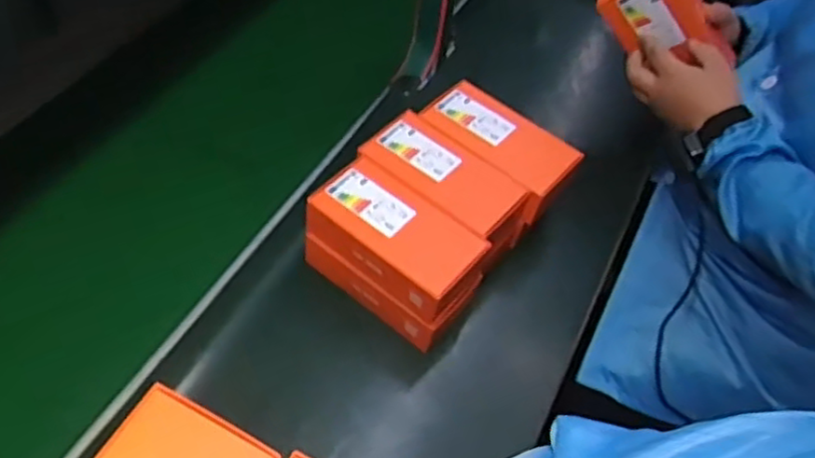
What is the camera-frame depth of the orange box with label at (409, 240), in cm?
80.8
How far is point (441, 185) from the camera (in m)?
0.834
